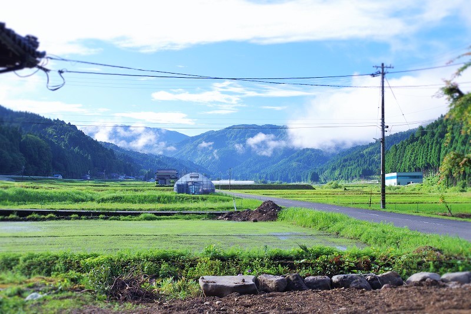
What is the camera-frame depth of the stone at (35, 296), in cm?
693.8
